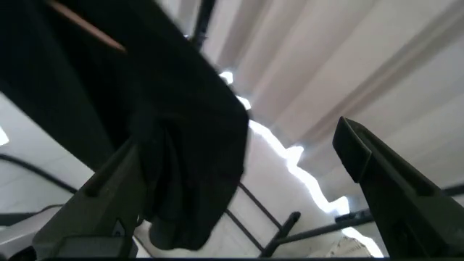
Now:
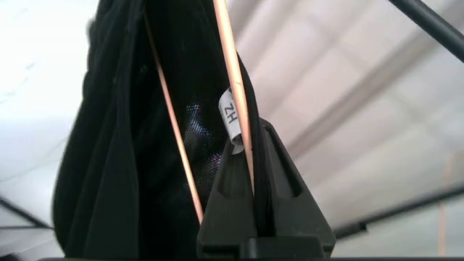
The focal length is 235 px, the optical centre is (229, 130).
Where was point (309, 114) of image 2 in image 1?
[358, 76]
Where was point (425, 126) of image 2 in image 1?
out of view
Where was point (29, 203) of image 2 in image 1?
[79, 181]
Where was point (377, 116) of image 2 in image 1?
[448, 71]
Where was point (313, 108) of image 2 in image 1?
[363, 68]
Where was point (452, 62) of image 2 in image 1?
out of view
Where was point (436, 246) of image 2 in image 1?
out of view
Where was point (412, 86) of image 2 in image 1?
out of view
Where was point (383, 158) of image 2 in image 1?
[452, 121]
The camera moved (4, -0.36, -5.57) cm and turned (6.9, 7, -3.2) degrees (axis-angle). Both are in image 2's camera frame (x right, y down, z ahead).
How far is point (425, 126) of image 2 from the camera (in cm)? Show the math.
Same point in image 1: out of view, so can't triangulate
Estimated depth ≈ 71.7 cm
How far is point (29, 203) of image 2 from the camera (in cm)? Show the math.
Same point in image 1: (79, 181)
Lens distortion: small
Without the rotation = (79, 181) rotated by (-6.9, -7, 3.2) degrees = (25, 208)
Parallax in y = 208 - 203 = 5 px, too small to triangulate
Estimated depth ≈ 87.7 cm
